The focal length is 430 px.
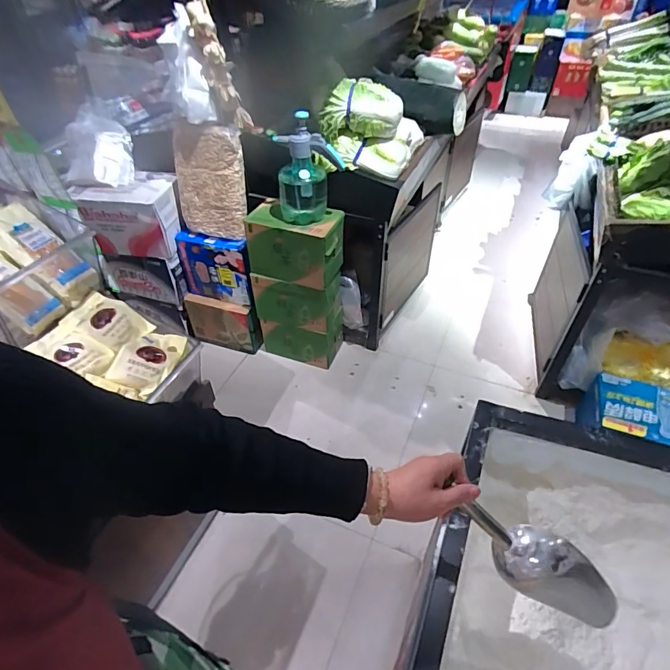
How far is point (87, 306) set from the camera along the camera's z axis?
101.2 cm

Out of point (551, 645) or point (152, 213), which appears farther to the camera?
point (152, 213)

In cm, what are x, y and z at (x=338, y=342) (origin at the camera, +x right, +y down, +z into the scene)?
(1.7, 3.5, 194.1)

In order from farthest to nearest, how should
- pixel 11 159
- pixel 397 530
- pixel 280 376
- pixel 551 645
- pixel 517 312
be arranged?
pixel 517 312
pixel 280 376
pixel 397 530
pixel 11 159
pixel 551 645

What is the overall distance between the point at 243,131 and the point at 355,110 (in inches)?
16.97

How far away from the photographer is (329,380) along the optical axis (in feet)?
6.038

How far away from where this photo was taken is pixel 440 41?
2191mm

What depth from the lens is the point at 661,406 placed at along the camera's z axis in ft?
4.552

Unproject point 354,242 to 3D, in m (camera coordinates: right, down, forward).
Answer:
(0.078, -0.369, 1.712)

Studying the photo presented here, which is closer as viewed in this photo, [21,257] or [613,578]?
[613,578]

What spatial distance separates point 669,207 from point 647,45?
158.3 cm

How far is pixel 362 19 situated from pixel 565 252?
4.106 ft

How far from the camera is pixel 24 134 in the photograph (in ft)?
2.749

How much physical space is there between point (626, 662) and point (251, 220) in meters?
1.432

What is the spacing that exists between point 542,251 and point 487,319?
656mm

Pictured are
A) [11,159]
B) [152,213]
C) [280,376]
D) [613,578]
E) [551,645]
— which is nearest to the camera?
[551,645]

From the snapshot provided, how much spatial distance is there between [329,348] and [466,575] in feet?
3.883

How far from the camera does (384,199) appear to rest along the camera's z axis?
142.5 centimetres

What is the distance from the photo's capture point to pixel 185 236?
173.5cm

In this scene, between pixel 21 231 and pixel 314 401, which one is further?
pixel 314 401

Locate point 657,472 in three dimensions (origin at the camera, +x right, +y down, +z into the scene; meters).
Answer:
(0.501, 0.215, 0.668)

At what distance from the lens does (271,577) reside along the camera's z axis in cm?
125.1

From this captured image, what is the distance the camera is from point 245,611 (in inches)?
46.83
